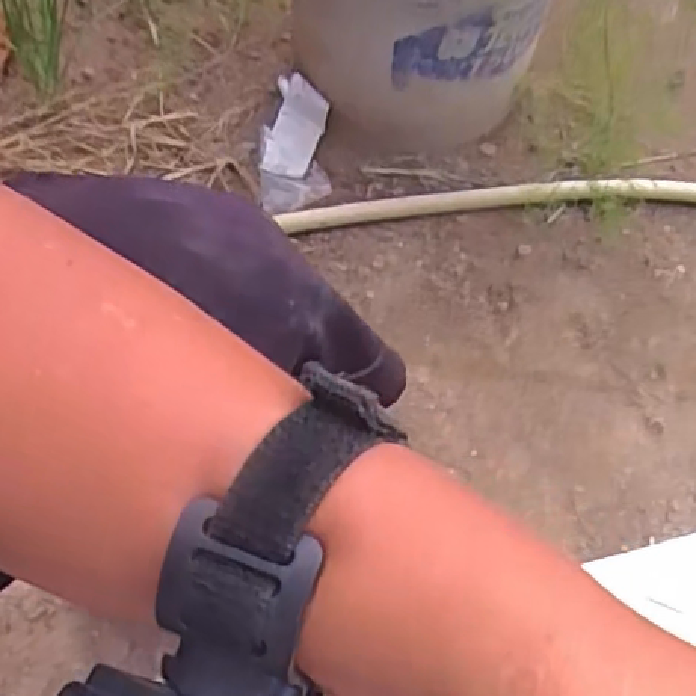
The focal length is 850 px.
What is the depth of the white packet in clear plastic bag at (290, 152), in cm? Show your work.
Edge pixels: (292, 73), (295, 211)
Physical size ~ 15.2 cm
Size in pixels = sqrt((295 - 292)**2 + (211 - 73)**2) = 138 px
Depth = focal length * physical size / size in pixels = 850 * 15.2 / 138 = 93.6 cm
